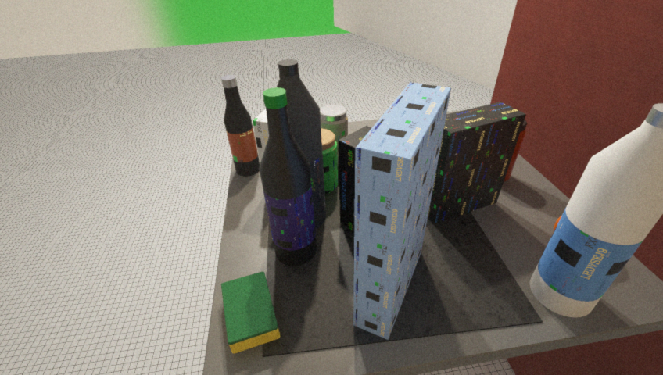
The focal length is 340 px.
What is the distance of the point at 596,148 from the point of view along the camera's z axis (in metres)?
0.732

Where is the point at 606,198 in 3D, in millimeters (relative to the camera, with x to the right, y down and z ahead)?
(319, 13, 399)

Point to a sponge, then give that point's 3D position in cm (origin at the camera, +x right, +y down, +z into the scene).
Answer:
(249,312), at (-11.9, 18.1, 49.7)

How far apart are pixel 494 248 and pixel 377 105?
2368 millimetres

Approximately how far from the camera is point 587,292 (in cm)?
47.5

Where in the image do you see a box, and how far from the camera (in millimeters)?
[474, 159], 611 millimeters

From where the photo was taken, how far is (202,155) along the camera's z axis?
231.0 cm

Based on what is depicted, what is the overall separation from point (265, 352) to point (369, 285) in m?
0.182

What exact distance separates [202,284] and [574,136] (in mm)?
1404

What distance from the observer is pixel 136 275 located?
4.986ft

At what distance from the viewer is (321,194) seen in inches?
25.26

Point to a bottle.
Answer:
(287,186)

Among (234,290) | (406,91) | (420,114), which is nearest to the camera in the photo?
(420,114)

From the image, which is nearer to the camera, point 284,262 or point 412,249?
point 412,249

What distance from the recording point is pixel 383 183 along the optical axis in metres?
0.334

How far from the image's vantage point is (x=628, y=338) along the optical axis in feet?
2.340

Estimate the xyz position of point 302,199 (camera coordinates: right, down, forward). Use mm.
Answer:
(-45, 18, 523)

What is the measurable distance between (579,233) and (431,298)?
0.223 metres

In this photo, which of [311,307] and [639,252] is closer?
[311,307]

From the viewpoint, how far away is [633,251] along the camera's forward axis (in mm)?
429
